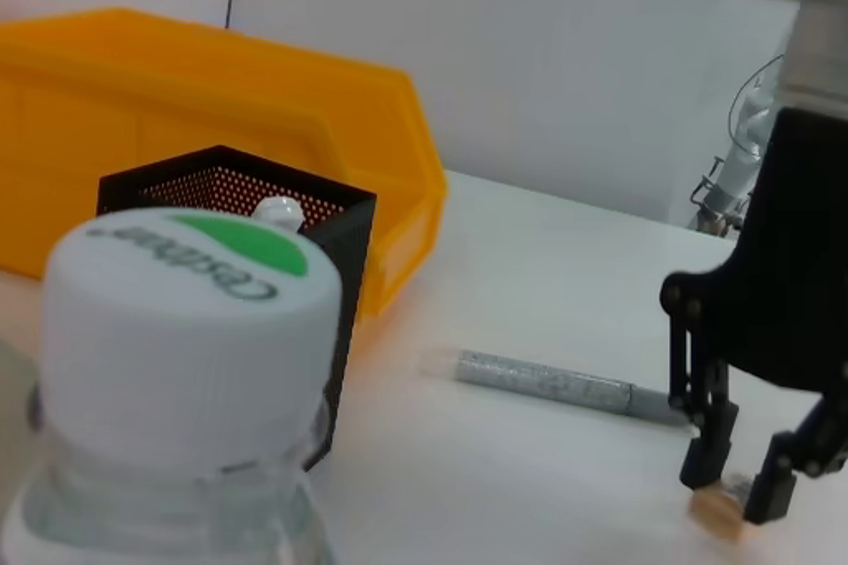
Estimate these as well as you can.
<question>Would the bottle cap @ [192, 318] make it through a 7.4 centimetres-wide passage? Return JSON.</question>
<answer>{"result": true}</answer>
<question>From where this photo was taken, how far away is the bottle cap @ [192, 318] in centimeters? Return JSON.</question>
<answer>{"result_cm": 9.8}</answer>
